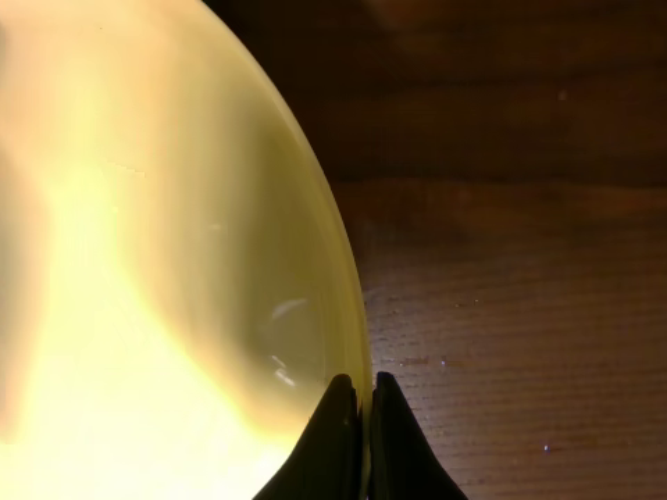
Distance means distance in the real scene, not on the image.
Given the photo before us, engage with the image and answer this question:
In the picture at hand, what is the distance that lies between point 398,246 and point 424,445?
84 millimetres

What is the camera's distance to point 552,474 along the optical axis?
6.03 inches

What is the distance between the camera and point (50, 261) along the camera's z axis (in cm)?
12.2

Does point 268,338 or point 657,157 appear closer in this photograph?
point 268,338

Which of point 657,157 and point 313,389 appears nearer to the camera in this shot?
point 313,389

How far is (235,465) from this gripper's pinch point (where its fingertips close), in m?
0.038

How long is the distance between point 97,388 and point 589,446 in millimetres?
157

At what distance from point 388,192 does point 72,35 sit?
9.4 centimetres

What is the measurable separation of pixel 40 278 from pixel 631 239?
0.580 ft

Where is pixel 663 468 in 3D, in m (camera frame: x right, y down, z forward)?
(0.117, 0.077, 0.152)

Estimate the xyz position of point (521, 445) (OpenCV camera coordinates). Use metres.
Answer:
(0.065, 0.067, 0.152)

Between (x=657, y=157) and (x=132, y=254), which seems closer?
(x=132, y=254)

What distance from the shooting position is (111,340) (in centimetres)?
12.0

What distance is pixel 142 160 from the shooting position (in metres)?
0.113

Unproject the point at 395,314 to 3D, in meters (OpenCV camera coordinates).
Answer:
(0.020, 0.021, 0.147)

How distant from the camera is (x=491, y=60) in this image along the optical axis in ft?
0.444

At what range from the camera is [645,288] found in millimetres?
144

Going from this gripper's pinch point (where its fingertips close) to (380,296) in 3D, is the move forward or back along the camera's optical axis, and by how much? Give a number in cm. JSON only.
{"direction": "forward", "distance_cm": 5.1}

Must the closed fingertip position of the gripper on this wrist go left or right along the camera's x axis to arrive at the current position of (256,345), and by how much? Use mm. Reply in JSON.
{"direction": "left", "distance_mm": 23}

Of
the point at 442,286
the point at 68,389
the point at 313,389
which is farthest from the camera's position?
the point at 442,286

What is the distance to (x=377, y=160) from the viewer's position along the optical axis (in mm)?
140

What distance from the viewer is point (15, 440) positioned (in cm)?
12.6

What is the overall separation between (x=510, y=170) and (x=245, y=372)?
9.9cm

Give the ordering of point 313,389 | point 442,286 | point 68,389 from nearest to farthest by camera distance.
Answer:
point 313,389, point 68,389, point 442,286

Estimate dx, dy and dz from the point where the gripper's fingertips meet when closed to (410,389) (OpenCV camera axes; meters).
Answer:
(0.021, 0.012, 0.055)

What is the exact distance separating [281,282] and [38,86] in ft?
0.268

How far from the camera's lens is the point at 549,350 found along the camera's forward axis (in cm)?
14.7
